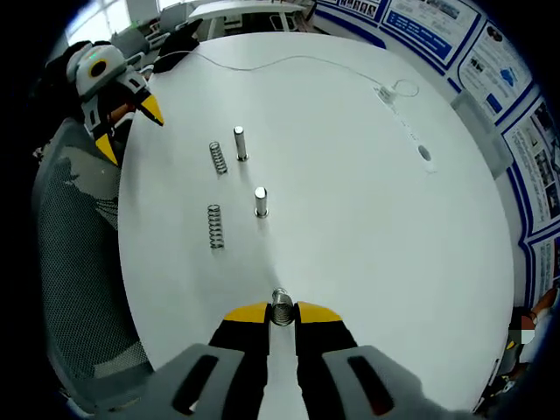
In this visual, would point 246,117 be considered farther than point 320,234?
Yes

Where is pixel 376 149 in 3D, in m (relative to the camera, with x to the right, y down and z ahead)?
(0.166, -0.119, 0.285)

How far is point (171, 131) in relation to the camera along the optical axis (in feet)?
0.844

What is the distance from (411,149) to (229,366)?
43.0cm

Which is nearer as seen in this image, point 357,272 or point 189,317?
point 189,317

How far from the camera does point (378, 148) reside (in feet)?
0.939

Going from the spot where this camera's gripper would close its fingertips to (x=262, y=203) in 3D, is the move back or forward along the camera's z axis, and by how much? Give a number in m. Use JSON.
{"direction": "forward", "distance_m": 0.062}

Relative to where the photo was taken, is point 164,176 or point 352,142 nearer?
point 164,176

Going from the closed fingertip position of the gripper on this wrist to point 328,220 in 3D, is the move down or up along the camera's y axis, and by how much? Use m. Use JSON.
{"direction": "up", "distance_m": 0.056}

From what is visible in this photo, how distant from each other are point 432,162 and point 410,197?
152 millimetres

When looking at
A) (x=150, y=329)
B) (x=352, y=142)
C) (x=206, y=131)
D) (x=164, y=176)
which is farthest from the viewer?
(x=352, y=142)

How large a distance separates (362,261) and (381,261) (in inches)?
1.21

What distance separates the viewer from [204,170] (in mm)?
239

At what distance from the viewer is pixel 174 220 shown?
214 millimetres

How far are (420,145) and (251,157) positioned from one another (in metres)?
0.369

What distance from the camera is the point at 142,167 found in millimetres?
232

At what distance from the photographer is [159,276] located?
190 millimetres

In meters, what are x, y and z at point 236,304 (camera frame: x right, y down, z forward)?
(-0.055, 0.102, 0.193)

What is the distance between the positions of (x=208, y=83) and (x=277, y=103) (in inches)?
7.01

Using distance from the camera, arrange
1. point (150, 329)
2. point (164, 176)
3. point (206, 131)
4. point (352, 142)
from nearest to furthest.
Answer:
point (150, 329) < point (164, 176) < point (206, 131) < point (352, 142)

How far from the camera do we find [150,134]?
0.254m

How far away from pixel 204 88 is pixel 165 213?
281 millimetres

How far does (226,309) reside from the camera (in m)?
0.189

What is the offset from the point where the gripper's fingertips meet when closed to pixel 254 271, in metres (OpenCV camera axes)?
(-0.038, 0.003, 0.081)

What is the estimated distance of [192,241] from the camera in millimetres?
209

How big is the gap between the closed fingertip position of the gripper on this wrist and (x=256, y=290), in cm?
8.6

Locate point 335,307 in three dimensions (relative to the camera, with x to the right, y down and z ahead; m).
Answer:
(0.064, 0.113, 0.201)
